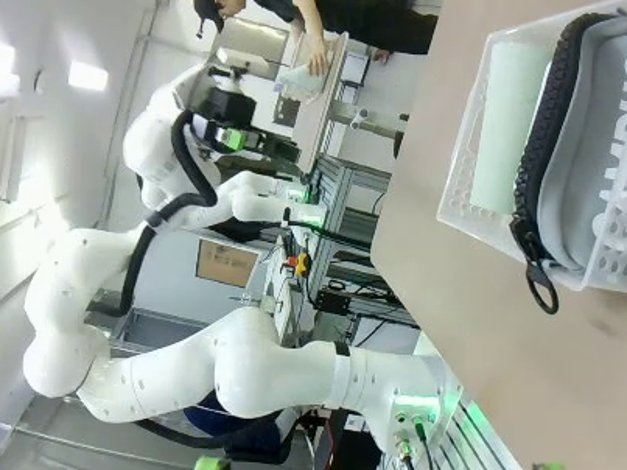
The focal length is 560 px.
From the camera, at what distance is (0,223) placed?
297.7 centimetres

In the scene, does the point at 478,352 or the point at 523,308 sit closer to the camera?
the point at 523,308

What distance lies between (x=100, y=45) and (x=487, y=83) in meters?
4.07

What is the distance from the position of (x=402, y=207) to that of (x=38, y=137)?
306.3 cm

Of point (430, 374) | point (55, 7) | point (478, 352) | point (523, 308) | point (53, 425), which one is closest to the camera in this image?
point (523, 308)

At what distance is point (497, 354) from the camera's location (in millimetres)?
546

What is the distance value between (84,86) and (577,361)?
163.37 inches

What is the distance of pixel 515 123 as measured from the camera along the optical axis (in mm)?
536

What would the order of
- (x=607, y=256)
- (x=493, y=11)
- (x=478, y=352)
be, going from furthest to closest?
(x=493, y=11), (x=478, y=352), (x=607, y=256)

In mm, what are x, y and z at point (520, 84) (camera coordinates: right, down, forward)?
(210, -159, 541)

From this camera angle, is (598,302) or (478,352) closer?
(598,302)

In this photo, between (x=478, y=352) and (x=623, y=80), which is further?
(x=478, y=352)

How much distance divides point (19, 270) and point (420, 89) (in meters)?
3.15

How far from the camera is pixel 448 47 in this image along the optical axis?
3.038 ft

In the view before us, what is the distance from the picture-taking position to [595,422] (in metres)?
0.37

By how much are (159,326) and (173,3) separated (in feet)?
9.73

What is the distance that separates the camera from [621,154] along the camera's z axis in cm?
35.1

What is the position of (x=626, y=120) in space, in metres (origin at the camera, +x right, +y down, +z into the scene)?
(0.221, -0.087, 0.354)

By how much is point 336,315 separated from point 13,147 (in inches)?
80.99

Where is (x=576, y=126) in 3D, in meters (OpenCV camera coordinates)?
(0.182, -0.079, 0.360)

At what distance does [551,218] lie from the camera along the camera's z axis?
13.95 inches

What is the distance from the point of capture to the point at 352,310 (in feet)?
8.73

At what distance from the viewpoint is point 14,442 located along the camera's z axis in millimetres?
3195
